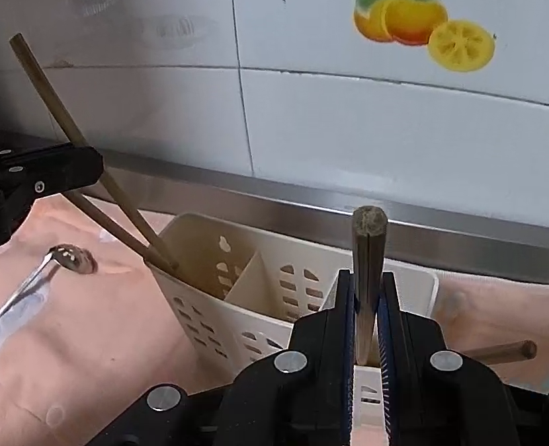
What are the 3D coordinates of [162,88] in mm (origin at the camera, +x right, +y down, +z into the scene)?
(-113, -126, 372)

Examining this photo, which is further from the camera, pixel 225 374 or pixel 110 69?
pixel 110 69

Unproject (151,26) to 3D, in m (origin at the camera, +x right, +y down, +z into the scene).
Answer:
(-0.121, -0.173, 0.331)

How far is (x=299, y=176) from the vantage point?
36.6 cm

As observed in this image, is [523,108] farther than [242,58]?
No

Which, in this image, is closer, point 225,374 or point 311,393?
point 311,393

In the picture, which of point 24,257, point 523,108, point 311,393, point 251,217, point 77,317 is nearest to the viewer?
point 311,393

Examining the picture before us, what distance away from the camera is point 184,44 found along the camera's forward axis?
1.080 ft

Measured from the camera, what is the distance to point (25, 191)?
147mm

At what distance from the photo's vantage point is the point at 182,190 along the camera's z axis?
409 millimetres

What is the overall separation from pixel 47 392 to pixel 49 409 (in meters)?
0.02

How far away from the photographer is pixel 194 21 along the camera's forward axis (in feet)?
1.01

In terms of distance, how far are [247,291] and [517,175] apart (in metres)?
0.23

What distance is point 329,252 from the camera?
0.882 ft

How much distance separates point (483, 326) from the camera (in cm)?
33.8

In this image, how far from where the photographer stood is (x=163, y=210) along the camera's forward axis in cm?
44.3

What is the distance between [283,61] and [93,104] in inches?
10.28

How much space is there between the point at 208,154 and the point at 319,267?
181 millimetres

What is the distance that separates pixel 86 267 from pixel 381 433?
0.37 m

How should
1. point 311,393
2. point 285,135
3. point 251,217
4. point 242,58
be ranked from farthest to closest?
point 251,217, point 285,135, point 242,58, point 311,393

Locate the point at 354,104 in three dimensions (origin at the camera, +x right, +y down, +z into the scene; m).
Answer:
(0.060, -0.090, 0.298)

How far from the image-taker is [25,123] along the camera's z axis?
53.6 centimetres

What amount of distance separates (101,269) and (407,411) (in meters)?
0.47
